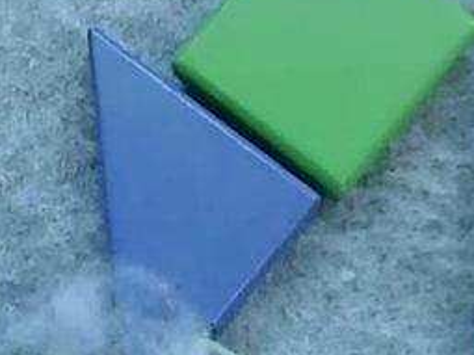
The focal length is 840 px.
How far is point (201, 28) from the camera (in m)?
0.133
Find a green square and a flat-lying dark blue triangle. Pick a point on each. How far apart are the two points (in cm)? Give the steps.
Green square: at (324, 51), depth ≈ 13.0 cm
Flat-lying dark blue triangle: at (201, 209), depth ≈ 12.9 cm
Difference in the image plane ≈ 3.1 cm
Depth difference = 13.0 - 12.9 = 0.1 cm
Straight-line distance = √(difference in the image plane² + depth difference²) = √(3.1² + 0.1²) = 3.1 cm
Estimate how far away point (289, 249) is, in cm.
13.6
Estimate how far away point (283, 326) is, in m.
0.134
